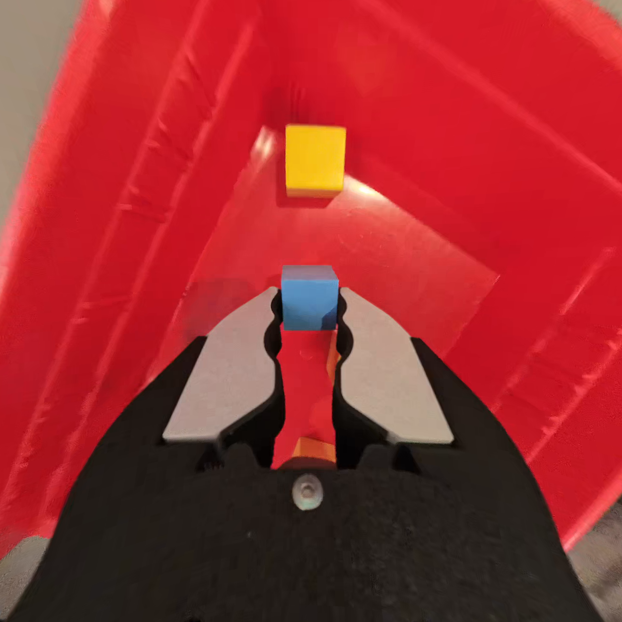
The distance from the camera to the yellow cube at pixel (314,160) is 0.13 metres.
The camera sees the blue cube at pixel (309,301) at a depth of 0.12 metres.
The distance between the lens and the red bin at pixel (437,168) is 0.14 metres.
A string stretched from the blue cube at pixel (309,301) to the yellow cube at pixel (314,160) would measure 0.08 metres.
The red bin at pixel (437,168) and the surface at (512,12) sit about 0.07 metres from each other.
Measured from the camera, the farther of the surface at (512,12) and the surface at (616,197) is the surface at (616,197).
